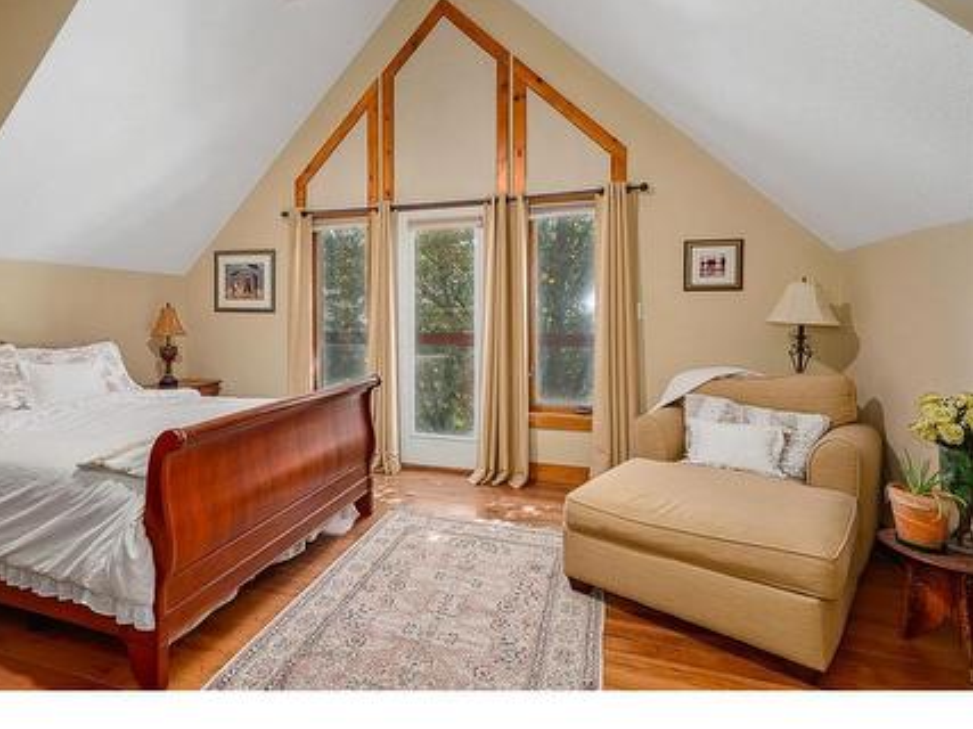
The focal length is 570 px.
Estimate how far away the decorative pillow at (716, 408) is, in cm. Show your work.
Edges: (682, 405), (742, 410)
Actual size: about 31.0 cm
Size in the image = sqrt((742 - 682)^2 + (410 - 405)^2) = 60 px
Distance from the camera = focal length * actual size / size in the image = 570 * 31.0 / 60 = 294.5 cm
